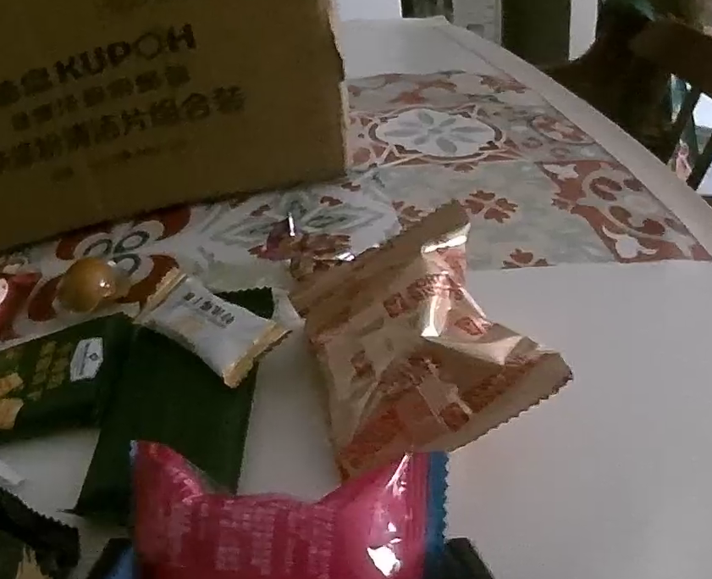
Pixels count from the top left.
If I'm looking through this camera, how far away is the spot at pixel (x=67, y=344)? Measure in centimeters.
16.9 centimeters

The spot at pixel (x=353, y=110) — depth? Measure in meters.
0.357 meters

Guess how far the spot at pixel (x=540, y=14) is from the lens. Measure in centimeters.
264.9 centimeters

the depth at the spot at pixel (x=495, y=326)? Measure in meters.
0.141 meters

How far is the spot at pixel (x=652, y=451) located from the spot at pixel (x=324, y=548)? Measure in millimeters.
109 millimeters

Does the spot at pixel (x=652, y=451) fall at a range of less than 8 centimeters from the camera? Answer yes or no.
no

